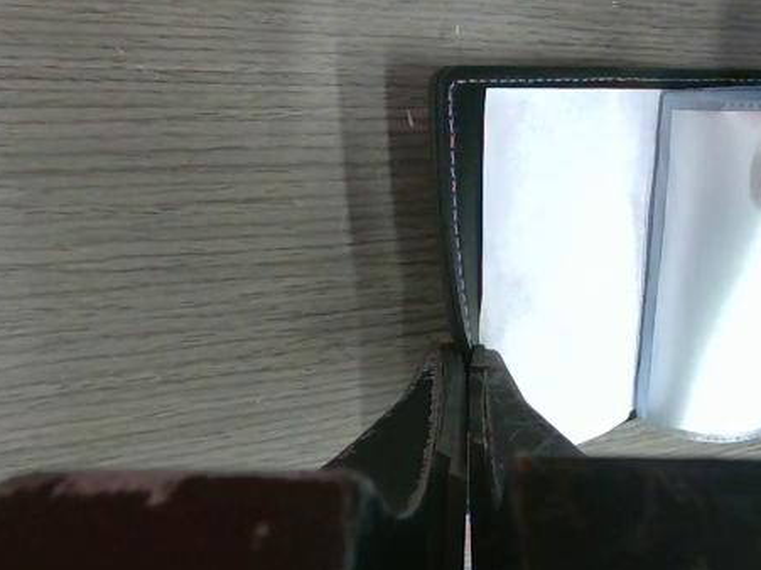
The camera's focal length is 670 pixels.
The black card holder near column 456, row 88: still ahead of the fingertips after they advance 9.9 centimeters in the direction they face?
nope
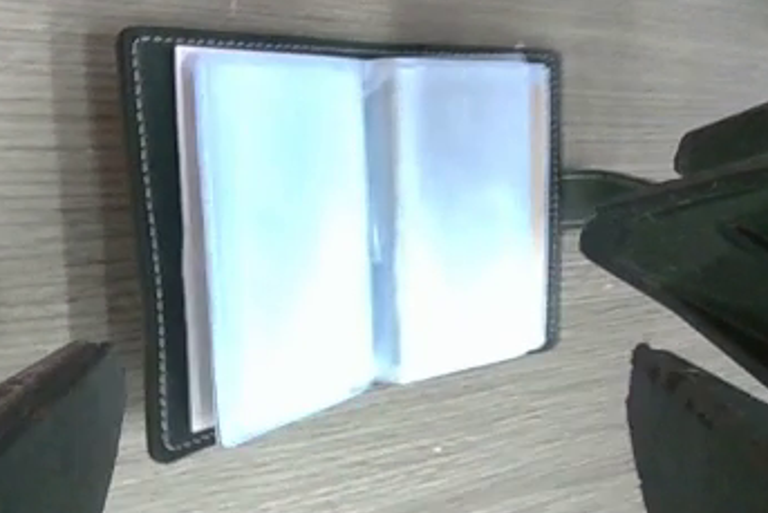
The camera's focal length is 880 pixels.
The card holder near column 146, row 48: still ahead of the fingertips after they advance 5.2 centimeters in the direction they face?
yep
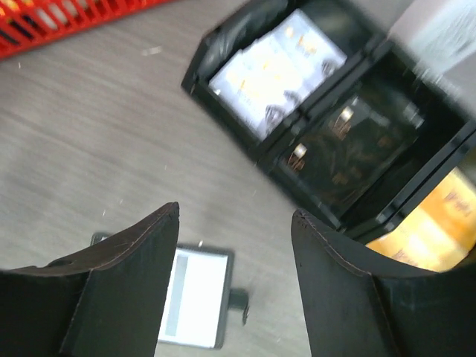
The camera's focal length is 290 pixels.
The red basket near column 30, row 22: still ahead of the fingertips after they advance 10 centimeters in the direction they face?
yep
